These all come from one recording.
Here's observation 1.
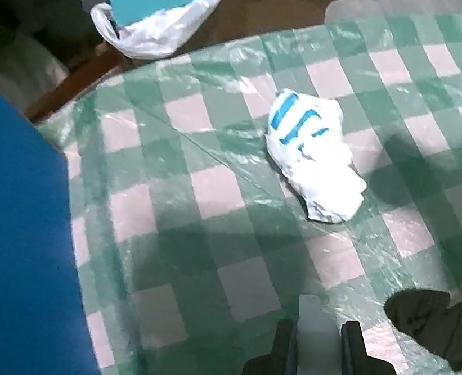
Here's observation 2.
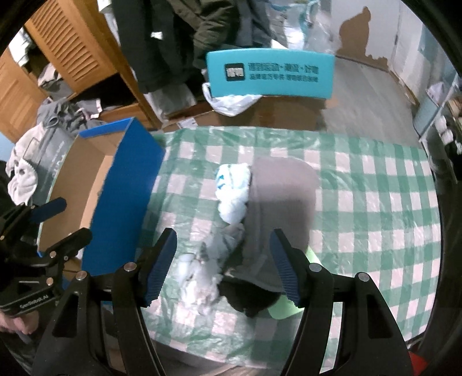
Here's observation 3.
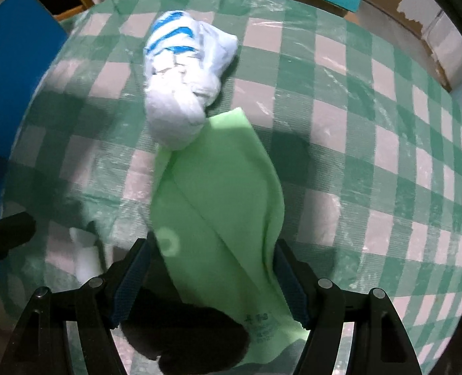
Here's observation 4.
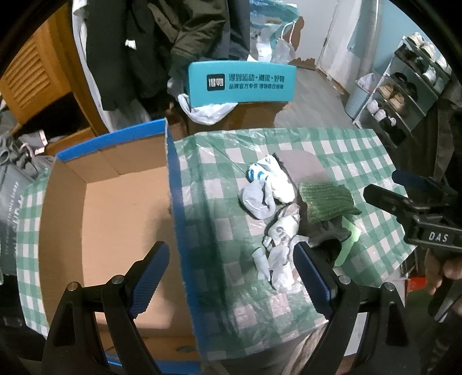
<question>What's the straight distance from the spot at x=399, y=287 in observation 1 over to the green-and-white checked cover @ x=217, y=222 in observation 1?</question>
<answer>I'd say 12.8 cm.</answer>
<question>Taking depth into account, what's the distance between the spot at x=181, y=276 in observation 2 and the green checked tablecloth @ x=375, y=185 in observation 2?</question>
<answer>Roughly 36.3 cm.</answer>
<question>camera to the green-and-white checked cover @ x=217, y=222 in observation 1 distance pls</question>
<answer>Roughly 22.3 cm.</answer>
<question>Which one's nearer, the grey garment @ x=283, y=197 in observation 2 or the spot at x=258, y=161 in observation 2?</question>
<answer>The grey garment @ x=283, y=197 in observation 2, I think.</answer>
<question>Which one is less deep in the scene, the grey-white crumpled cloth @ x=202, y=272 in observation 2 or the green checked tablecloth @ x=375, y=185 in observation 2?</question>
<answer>Going with the grey-white crumpled cloth.</answer>
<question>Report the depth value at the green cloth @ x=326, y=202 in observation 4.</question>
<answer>It's roughly 25.2 cm from the lens.</answer>
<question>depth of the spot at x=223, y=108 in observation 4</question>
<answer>Close to 47.5 cm.</answer>
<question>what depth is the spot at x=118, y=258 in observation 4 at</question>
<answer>Approximately 23.9 cm.</answer>
